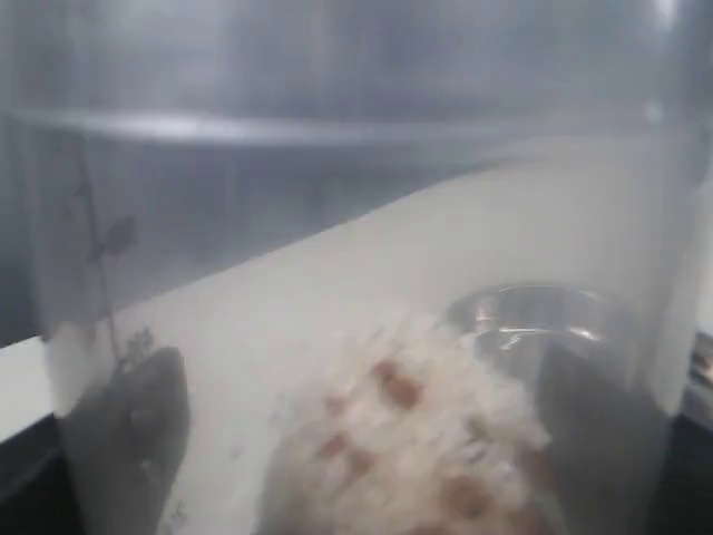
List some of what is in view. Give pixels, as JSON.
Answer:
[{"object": "bottle", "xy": [357, 279]}]

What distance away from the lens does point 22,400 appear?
451mm
